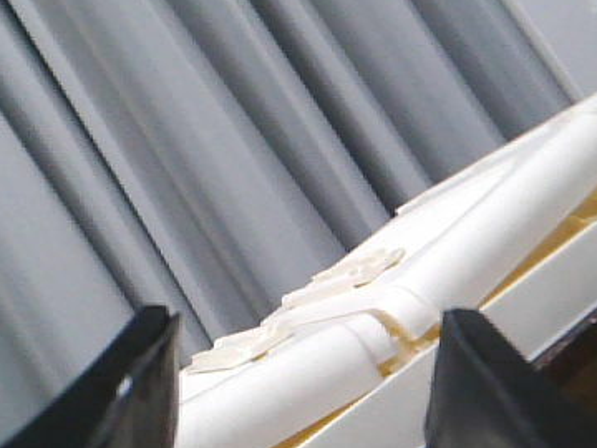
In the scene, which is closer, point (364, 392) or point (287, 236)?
point (364, 392)

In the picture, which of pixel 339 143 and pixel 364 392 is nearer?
pixel 364 392

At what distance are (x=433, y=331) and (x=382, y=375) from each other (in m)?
0.028

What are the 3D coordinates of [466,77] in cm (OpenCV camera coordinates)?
(22.3, -19.3, 106.4)

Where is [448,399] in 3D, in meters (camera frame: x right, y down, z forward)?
(0.019, 0.022, 0.107)

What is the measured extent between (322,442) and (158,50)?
66.9 centimetres

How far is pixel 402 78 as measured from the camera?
3.374 ft

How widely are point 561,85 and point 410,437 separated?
870 millimetres

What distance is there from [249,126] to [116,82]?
157mm

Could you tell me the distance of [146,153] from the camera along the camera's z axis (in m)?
0.889

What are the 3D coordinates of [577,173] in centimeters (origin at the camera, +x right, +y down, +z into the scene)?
(12.4, -2.2, 36.2)

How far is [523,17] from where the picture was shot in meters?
1.077

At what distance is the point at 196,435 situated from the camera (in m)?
0.293

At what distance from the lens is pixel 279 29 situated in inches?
38.53

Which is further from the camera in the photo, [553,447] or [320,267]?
[320,267]

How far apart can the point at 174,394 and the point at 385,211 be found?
0.833 m

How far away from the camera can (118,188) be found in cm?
87.0

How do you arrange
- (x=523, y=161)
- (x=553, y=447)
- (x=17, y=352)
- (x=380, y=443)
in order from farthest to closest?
(x=17, y=352) > (x=523, y=161) > (x=380, y=443) > (x=553, y=447)

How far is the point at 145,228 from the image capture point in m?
0.863

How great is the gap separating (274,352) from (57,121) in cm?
58.1

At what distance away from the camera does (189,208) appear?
89.8 cm

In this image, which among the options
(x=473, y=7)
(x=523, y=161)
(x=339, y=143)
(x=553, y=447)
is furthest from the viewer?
(x=473, y=7)

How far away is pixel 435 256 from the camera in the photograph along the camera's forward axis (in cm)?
34.4
